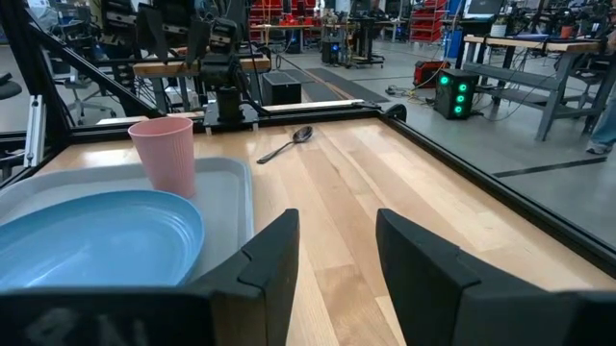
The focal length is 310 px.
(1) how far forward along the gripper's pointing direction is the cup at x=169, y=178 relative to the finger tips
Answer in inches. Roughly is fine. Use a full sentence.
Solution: The cup at x=169, y=178 lies ahead of the gripper tips, along the gripper axis, by 12 inches.
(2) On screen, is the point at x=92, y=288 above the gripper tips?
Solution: No.
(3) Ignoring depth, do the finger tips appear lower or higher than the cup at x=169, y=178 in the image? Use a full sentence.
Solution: The finger tips are lower in the image.
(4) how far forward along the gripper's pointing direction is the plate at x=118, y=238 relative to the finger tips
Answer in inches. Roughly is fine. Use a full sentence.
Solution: The plate at x=118, y=238 lies ahead of the gripper tips, along the gripper axis, by 8 inches.
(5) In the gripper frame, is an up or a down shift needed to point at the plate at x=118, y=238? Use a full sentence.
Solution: To aim directly at the plate at x=118, y=238, the end effector must shift, in its own frame, down.
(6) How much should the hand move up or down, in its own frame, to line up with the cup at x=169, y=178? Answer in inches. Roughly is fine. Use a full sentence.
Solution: The TCP, moving up or down in gripper coordinates to center on the cup at x=169, y=178, needs to go 4 inches down.
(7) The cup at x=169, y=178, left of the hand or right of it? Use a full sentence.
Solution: Relative to the gripper, the cup at x=169, y=178 is on the left.
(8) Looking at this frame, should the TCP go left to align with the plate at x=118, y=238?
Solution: Yes.
